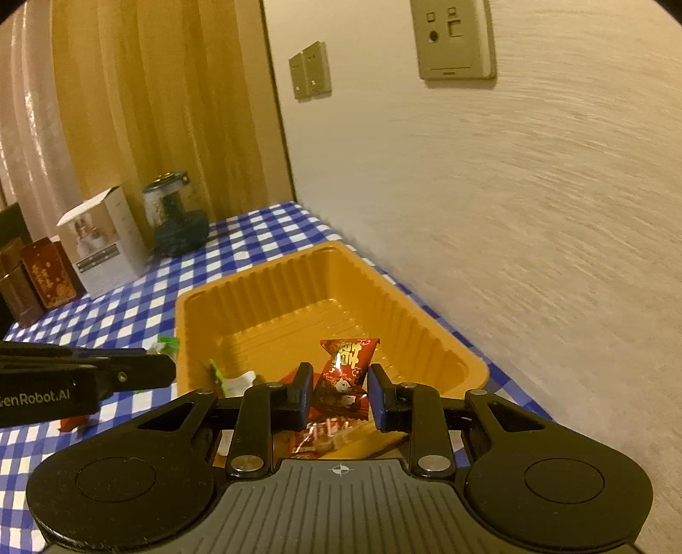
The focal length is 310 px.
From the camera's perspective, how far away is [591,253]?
152 millimetres

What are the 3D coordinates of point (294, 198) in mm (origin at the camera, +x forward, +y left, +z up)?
(770, 111, 240)

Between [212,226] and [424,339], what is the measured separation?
0.61m

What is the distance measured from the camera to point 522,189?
0.623 feet

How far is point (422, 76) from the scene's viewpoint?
22.4 cm

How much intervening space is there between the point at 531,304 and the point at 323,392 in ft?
0.60

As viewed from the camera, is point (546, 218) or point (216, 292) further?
point (216, 292)

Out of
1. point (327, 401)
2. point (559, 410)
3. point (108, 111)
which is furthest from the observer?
point (108, 111)

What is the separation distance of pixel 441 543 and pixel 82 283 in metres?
0.73

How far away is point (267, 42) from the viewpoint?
1.788 ft

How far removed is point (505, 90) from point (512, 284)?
0.15 m

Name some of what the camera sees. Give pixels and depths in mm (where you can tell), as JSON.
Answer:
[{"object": "green glass jar", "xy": [177, 213]}, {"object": "red-wrapped snack", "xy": [345, 371], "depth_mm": 137}, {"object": "orange ribbed plastic tray", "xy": [256, 290], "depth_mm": 372}, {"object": "white box", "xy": [105, 243], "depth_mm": 494}]

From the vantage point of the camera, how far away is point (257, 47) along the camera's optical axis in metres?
0.54

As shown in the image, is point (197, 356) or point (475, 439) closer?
point (475, 439)

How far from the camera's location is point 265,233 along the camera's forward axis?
0.62 meters

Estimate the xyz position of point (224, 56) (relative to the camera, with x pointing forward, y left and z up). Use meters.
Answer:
(0.526, 0.251, 0.523)

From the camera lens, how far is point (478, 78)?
0.586ft

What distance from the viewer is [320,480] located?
0.05 m
